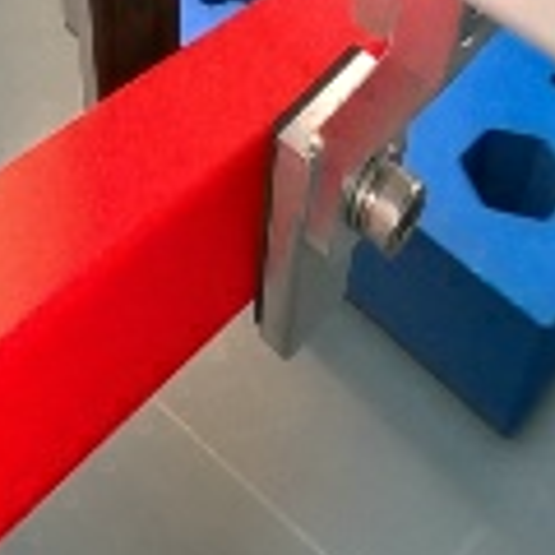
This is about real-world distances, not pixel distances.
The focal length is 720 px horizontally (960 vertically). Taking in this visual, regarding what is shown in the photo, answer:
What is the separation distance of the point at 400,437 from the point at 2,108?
0.851 feet

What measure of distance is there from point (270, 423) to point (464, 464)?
0.249ft

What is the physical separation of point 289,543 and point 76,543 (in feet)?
0.261

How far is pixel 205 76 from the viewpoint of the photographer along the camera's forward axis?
5.22 inches

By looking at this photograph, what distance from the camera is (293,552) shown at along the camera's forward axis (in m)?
0.263

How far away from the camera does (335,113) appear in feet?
0.400

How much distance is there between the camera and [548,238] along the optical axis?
0.284 metres

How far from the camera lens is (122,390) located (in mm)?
119

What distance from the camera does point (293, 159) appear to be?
0.399ft

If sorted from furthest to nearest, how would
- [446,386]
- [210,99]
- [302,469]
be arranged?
[446,386], [302,469], [210,99]

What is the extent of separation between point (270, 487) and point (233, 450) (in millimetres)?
19

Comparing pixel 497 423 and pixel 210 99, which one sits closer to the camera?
pixel 210 99

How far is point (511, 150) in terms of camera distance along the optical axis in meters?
0.323

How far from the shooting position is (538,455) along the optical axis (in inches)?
11.52

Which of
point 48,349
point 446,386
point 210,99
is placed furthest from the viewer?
point 446,386

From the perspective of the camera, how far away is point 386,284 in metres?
0.310

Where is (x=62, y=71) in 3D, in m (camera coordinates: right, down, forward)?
(-0.126, -0.091, 0.418)

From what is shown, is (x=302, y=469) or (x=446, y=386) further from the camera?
(x=446, y=386)

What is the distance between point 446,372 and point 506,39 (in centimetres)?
12.6

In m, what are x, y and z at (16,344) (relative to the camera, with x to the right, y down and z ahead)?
(-0.037, 0.007, 0.098)

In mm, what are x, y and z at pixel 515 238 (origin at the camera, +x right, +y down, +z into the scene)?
(87, -10, 284)

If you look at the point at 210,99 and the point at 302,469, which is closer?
the point at 210,99
